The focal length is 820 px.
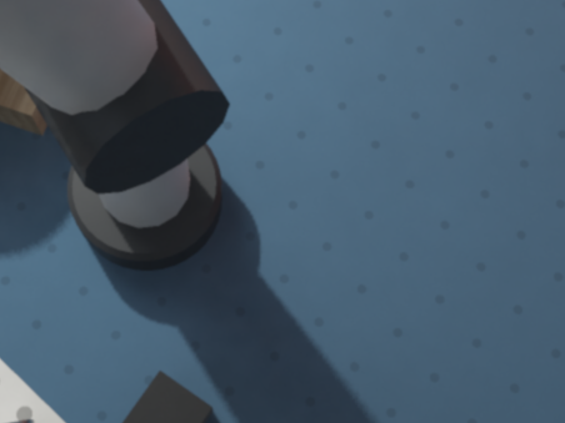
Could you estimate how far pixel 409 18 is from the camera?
2.066 ft

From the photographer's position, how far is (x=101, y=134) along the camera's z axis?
1.139ft

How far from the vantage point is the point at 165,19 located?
376 millimetres

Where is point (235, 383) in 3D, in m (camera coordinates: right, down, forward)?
(-0.031, 0.115, 0.536)

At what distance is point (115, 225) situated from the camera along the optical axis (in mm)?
528

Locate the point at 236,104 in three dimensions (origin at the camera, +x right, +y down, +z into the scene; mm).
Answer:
(-34, -78, 599)

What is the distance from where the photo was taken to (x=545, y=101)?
2.020ft

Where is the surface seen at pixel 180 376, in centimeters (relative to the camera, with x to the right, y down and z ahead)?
(-6.8, 11.0, 53.5)

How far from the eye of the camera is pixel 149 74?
13.77 inches

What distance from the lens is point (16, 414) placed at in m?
0.520

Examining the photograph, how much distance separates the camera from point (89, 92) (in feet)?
1.086

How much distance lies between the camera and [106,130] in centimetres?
34.7
